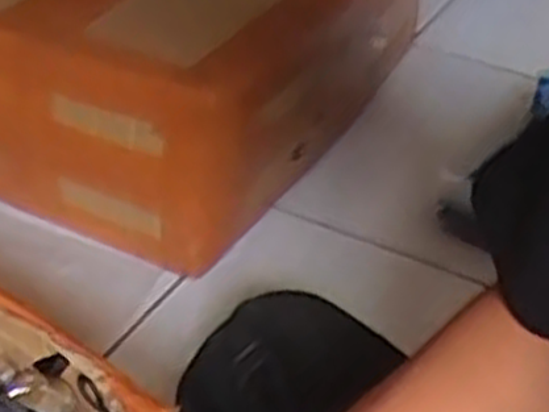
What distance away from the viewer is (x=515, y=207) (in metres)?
0.390

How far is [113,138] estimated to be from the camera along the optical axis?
816 mm

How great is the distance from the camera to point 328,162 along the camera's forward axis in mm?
1033

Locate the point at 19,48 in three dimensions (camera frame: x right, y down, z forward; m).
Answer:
(-0.225, -0.139, 0.870)

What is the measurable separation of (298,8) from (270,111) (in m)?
0.116

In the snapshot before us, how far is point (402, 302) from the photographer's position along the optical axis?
88.0 cm

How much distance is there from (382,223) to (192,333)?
25.4 centimetres

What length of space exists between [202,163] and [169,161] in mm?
27

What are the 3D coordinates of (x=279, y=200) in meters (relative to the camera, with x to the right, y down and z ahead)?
(0.005, -0.005, 0.953)

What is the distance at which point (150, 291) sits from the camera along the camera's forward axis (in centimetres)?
89.5

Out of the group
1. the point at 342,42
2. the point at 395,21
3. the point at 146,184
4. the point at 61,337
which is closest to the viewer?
the point at 61,337

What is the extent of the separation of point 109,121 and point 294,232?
8.68 inches

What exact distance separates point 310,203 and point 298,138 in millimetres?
77

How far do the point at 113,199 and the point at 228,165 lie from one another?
108 millimetres

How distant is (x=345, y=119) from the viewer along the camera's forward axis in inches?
41.53

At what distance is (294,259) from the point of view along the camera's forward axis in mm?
918

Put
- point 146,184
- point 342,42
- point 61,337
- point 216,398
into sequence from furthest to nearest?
1. point 342,42
2. point 146,184
3. point 216,398
4. point 61,337

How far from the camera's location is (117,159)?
2.729 ft

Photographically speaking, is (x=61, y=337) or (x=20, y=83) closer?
(x=61, y=337)

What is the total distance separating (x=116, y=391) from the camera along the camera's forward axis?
0.531 m

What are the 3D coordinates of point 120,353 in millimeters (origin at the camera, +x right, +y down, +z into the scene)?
(-127, 122, 830)

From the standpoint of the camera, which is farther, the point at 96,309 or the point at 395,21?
the point at 395,21

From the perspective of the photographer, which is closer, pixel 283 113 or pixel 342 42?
pixel 283 113
